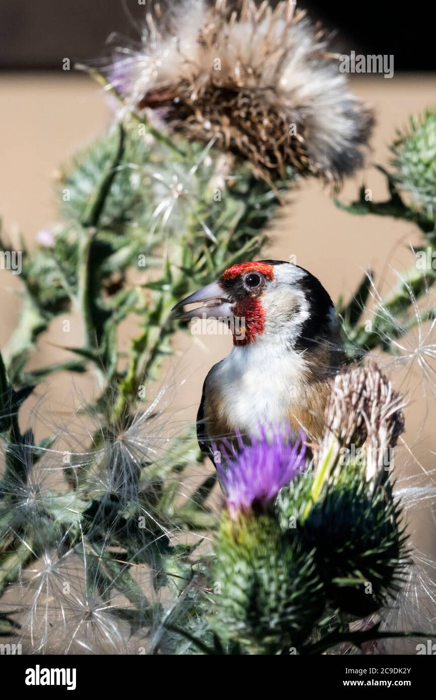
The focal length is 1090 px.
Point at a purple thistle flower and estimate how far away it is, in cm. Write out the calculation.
Location: (259, 468)
Endpoints: (224, 493), (303, 434)
Apparent size = sqrt((303 - 224)^2 + (493 - 434)^2) = 99 px
True size: about 2.6 cm
Depth = focal length * true size / apparent size = 1090 * 2.6 / 99 = 28.6 cm
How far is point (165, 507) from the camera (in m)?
0.31
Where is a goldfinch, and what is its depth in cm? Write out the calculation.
Location: (267, 351)
Endpoints: (255, 433), (278, 261)
Apparent size = sqrt((278 - 255)^2 + (433 - 261)^2) = 174 px
True size: about 5.0 cm
Depth = focal length * true size / apparent size = 1090 * 5.0 / 174 = 31.3 cm
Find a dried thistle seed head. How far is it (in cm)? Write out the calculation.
Location: (366, 414)
Endpoints: (353, 366), (377, 472)
Apparent size = sqrt((377 - 353)^2 + (472 - 366)^2) = 109 px
True size: about 2.8 cm
Depth = focal length * true size / apparent size = 1090 * 2.8 / 109 = 28.0 cm
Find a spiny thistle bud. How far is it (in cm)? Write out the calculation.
Location: (348, 497)
Endpoints: (354, 612), (360, 367)
Apparent size = sqrt((360 - 354)^2 + (612 - 367)^2) = 245 px
True size: about 6.2 cm
Depth = focal length * true size / apparent size = 1090 * 6.2 / 245 = 27.6 cm
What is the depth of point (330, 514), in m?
0.27
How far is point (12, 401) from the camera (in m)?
0.31
